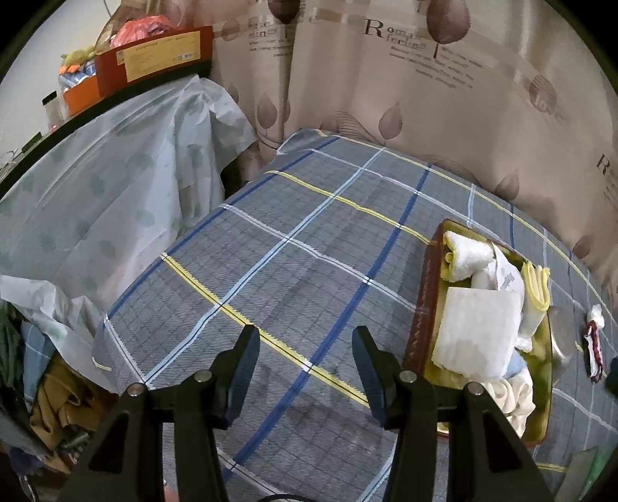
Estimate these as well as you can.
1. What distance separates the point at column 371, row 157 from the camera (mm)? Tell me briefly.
About 420mm.
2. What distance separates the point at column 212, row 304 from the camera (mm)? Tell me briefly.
About 219mm.
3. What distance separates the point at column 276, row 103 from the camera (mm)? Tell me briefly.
About 419mm.
